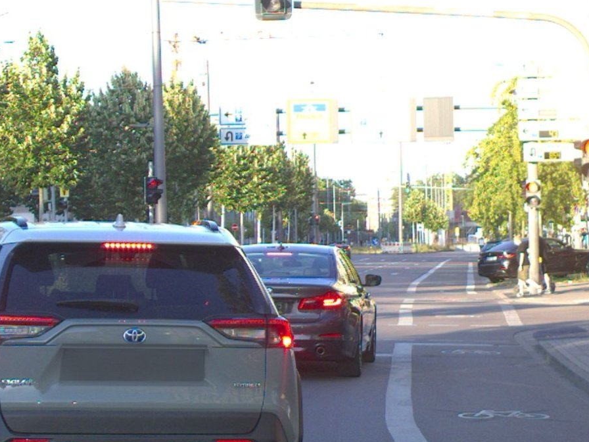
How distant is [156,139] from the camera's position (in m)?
72.1

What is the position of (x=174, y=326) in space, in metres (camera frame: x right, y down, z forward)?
(-0.56, 0.49, 10.56)

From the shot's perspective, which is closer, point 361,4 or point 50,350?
point 50,350

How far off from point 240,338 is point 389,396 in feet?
39.1

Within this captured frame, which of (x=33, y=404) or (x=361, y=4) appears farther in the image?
(x=361, y=4)

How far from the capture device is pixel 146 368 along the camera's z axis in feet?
34.7

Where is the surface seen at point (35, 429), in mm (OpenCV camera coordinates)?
(-1200, 958, 10402)

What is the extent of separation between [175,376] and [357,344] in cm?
1354

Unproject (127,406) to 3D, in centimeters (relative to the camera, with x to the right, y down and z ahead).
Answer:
(-78, 86, 1050)

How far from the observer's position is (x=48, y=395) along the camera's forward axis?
1049 cm

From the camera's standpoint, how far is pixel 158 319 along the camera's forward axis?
10590 millimetres

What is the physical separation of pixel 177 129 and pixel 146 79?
2097mm

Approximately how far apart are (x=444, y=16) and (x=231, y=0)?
11.5 feet

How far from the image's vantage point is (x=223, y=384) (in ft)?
34.8

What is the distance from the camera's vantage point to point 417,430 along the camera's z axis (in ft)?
61.4

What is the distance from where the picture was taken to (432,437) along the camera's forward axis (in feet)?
59.2

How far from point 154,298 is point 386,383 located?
1248 cm

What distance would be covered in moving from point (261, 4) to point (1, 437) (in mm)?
27073

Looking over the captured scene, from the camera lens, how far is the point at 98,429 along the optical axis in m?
10.5

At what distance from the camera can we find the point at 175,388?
1046cm
